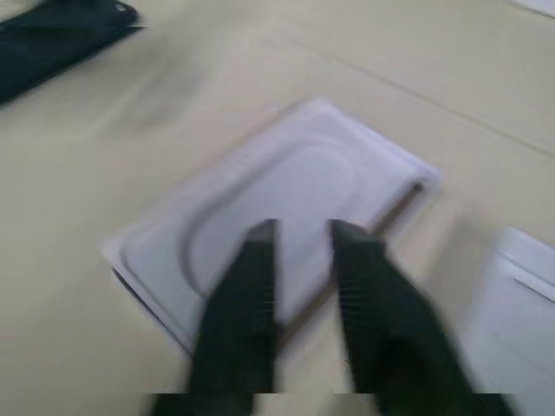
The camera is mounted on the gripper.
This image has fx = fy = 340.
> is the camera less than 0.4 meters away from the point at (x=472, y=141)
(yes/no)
yes
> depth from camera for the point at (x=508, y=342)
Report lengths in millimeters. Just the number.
158
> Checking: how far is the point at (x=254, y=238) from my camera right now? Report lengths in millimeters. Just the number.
87
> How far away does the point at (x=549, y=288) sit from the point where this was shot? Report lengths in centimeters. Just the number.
16.9
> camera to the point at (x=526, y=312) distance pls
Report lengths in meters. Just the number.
0.165
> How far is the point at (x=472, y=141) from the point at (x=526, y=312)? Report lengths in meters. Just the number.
0.118
